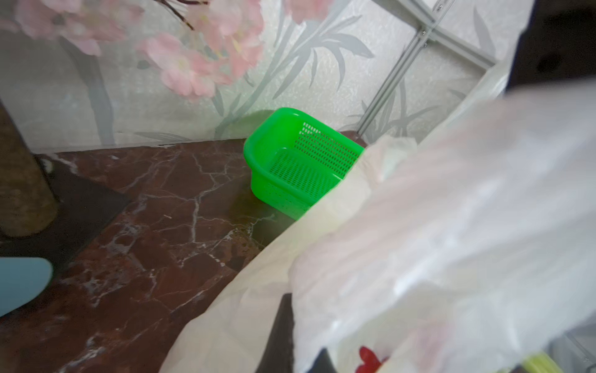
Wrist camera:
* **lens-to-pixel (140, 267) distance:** 27.5 centimetres
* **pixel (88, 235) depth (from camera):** 27.0 centimetres
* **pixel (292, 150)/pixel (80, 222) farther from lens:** Pixel (292, 150)
